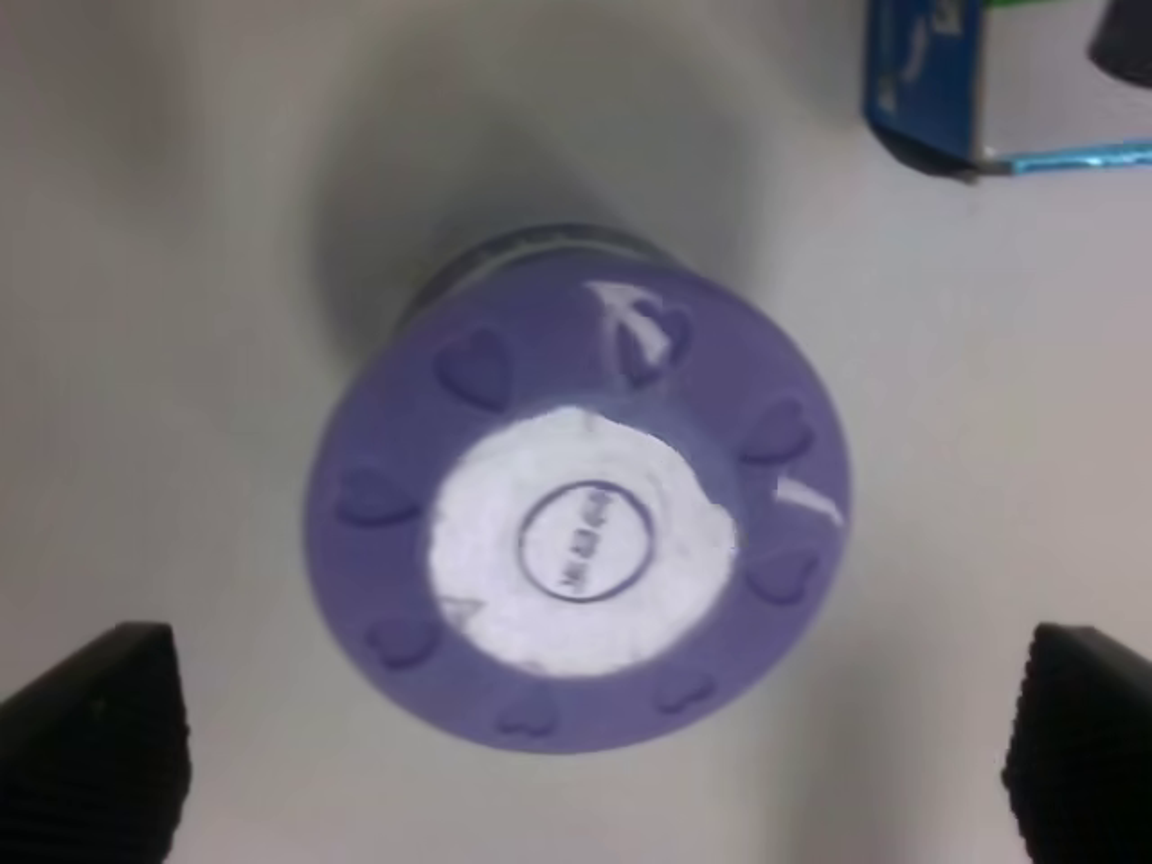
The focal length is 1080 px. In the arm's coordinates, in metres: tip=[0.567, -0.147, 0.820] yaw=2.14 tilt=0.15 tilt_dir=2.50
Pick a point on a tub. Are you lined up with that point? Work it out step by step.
Tub: at (580, 542)
Spot straight below the gripper: (576, 594)
Gap right in the picture ≈ 0.001 m
Gap up in the picture ≈ 0.008 m
Picture right, in the arm's axes = (cos(yaw), sin(yaw)) = (cos(2.14), sin(2.14)) = (-0.539, 0.842)
Picture up, in the arm's axes = (-sin(yaw), cos(yaw)) = (-0.842, -0.539)
Move = gap right × picture right + gap up × picture up = 0.001 × (-0.539, 0.842) + 0.008 × (-0.842, -0.539) = (-0.007, -0.003) m
Target = tip + move = (0.567, -0.147) + (-0.007, -0.003) = (0.560, -0.150) m
Distance to move = √((-0.007)² + (-0.003)²) = 0.008 m
Lined up (within 0.02 m)? 0.008 < 0.02, so yes
